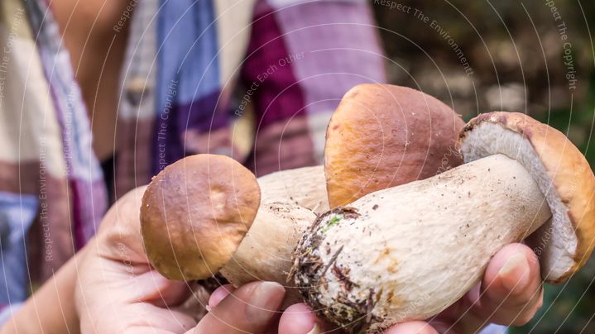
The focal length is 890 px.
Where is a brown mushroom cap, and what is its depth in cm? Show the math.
Location: (550, 179)
Edges: (499, 112), (588, 255)
Apparent size = √((588 − 499)² + (255 − 112)²) = 168 px
Real size ≈ 7.1 cm
Depth = focal length × real size ÷ apparent size = 890 × 7.1 ÷ 168 = 37.6 cm
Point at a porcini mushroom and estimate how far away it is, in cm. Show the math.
Location: (452, 226)
Edges: (303, 293), (588, 167)
Apparent size = √((588 − 303)² + (293 − 167)²) = 312 px
Real size ≈ 12.9 cm
Depth = focal length × real size ÷ apparent size = 890 × 12.9 ÷ 312 = 36.8 cm
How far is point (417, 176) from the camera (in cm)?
39.3
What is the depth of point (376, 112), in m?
0.386
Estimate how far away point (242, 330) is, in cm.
38.3
